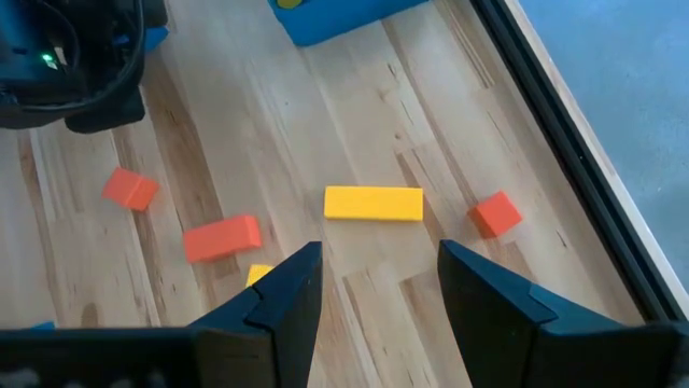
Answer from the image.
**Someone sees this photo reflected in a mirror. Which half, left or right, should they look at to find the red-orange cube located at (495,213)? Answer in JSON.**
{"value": "left"}

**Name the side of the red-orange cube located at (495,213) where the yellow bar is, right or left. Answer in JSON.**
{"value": "left"}

